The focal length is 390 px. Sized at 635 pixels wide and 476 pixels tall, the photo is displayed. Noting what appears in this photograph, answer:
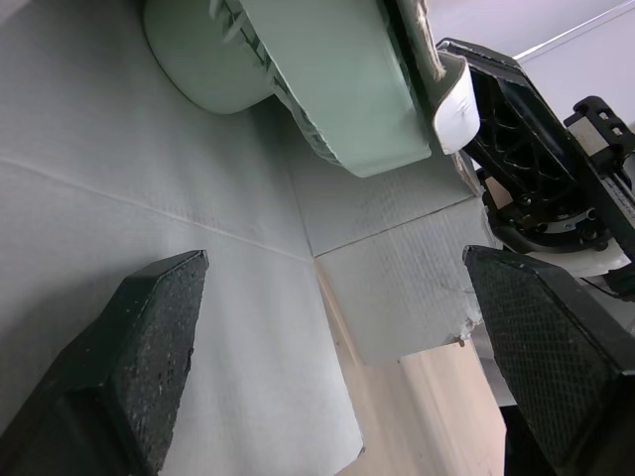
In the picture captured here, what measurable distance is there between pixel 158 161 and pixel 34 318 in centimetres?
5.5

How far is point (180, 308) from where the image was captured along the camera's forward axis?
83 millimetres

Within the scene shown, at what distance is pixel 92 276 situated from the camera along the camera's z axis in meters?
0.077

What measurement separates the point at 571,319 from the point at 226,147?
0.402ft

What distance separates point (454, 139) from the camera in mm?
100

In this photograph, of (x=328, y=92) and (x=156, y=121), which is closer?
(x=328, y=92)

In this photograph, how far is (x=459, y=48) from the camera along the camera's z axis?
0.386 ft

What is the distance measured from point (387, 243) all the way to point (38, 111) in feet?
0.449

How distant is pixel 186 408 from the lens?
85 mm

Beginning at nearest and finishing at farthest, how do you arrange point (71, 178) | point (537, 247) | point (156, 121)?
point (71, 178)
point (156, 121)
point (537, 247)

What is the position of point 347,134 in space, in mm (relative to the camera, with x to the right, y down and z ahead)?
(7, -23, 90)

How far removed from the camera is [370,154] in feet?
0.318

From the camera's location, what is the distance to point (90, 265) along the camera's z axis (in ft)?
0.255

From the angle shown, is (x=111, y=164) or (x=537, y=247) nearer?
(x=111, y=164)

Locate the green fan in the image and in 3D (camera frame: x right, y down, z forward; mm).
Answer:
(327, 89), at (2, -30, 79)

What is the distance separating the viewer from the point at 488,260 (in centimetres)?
9.2

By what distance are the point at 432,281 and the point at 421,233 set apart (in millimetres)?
23

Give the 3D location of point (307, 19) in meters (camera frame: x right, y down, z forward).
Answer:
(-0.002, -0.039, 0.071)
